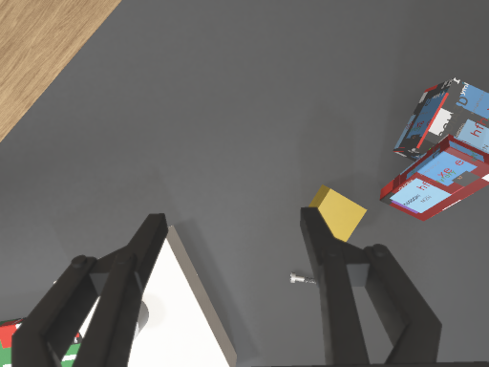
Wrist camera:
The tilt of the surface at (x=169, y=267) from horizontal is 0 degrees.
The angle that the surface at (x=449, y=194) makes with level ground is 48 degrees.
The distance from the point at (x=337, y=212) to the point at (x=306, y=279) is 76 mm.
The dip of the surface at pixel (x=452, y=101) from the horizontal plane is 0 degrees.
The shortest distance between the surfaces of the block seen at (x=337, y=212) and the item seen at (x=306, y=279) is 45 mm.
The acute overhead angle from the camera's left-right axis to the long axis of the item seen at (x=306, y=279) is 7 degrees.
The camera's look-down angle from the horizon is 83 degrees.
